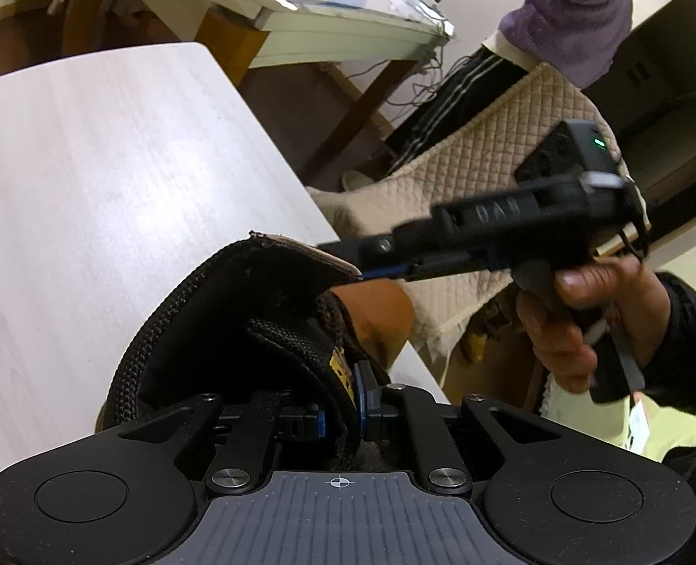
Work out how far the spot at pixel 364,138 is from the camera's viewpoint.

173.4 cm.

How far does the spot at pixel 187,305 lie from the point of view of this shot?

9.7 cm.

i need the depth for the spot at pixel 127,237

23.2 cm.

